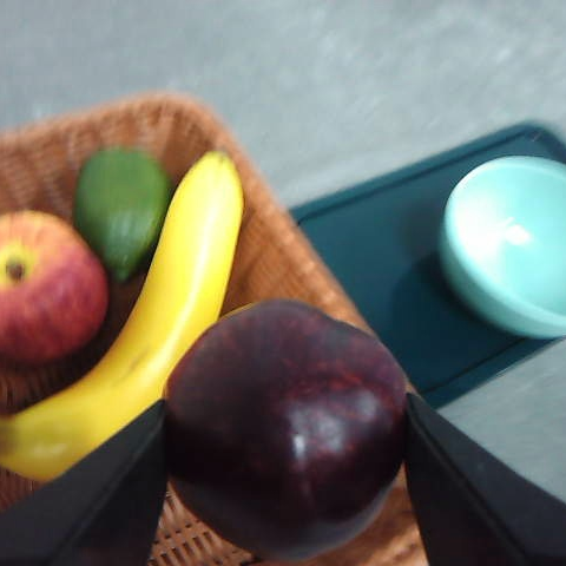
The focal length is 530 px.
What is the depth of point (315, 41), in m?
0.48
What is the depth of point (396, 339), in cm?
33.2
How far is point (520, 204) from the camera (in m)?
0.37
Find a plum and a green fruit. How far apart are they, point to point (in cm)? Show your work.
Plum: at (285, 425), depth ≈ 10.1 cm
Green fruit: at (120, 206), depth ≈ 28.6 cm
Difference across the image ≈ 11.2 cm
Depth difference = 28.6 − 10.1 = 18.5 cm
Straight-line distance = √(difference across the image² + depth difference²) = √(11.2² + 18.5²) = 21.6 cm
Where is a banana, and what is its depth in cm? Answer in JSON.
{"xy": [138, 342], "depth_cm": 25.9}
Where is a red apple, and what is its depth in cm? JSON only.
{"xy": [26, 283], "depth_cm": 24.1}
